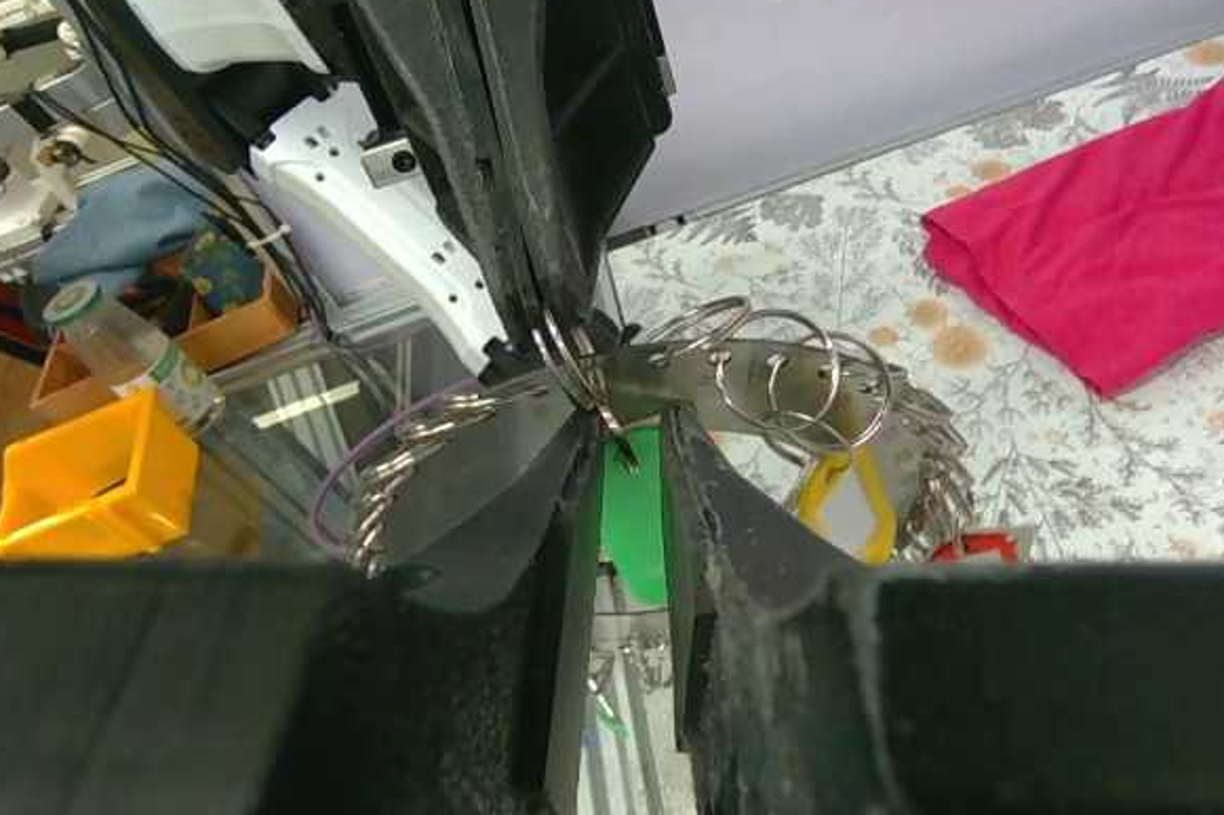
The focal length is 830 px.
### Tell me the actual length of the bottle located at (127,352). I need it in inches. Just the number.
6.5

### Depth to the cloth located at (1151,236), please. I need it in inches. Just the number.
23.4

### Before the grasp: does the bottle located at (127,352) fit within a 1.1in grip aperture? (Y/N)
N

